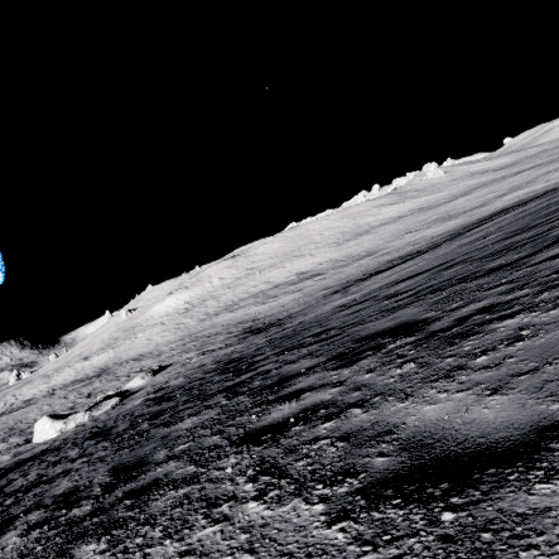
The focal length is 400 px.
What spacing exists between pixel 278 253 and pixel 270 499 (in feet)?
236

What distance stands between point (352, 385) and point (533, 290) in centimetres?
226

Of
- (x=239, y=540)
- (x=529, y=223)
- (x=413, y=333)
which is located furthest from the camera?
(x=529, y=223)

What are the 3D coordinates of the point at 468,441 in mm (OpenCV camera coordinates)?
(1002, 874, 2277)

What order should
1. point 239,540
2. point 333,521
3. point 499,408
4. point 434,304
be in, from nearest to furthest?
1. point 333,521
2. point 239,540
3. point 499,408
4. point 434,304

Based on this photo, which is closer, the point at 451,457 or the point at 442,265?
the point at 451,457

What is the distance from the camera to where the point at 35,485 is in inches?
281

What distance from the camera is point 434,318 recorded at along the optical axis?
5.55 meters

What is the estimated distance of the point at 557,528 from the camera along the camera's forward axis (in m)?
1.51

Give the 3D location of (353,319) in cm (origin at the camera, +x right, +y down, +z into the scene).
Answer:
(163, 94, 934)

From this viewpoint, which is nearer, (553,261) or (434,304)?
(553,261)

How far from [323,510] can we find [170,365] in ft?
93.1

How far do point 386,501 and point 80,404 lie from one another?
3251 centimetres

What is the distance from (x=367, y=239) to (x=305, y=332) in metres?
46.4

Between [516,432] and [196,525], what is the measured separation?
2.01 m

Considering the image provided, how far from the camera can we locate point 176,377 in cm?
1983

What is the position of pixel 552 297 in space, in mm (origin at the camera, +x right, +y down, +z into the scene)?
(2572, 179, 4136)

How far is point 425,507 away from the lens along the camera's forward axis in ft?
6.20

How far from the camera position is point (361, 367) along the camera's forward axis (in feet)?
15.6

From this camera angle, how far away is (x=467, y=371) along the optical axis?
3.22 metres

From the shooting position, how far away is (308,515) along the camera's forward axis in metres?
2.21

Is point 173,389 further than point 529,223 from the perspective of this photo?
Yes

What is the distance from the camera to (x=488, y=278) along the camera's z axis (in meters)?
6.62
